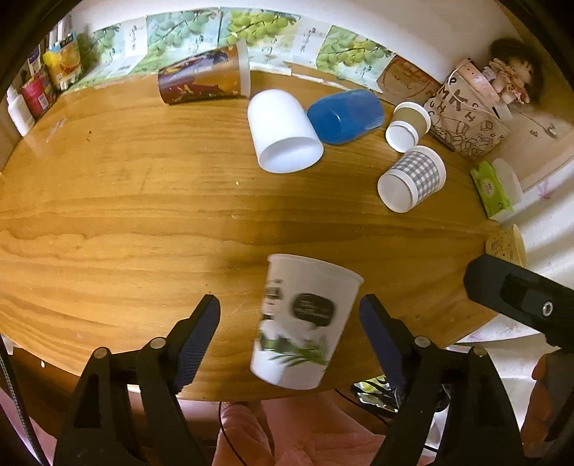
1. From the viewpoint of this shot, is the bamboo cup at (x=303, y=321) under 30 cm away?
yes
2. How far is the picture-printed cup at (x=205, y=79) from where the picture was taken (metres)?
0.195
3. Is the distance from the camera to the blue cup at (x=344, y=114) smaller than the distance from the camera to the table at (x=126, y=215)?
no
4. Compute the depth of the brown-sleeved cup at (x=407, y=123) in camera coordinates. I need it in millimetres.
262
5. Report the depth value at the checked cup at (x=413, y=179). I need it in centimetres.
21.0
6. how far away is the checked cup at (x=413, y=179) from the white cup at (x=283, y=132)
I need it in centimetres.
14.9
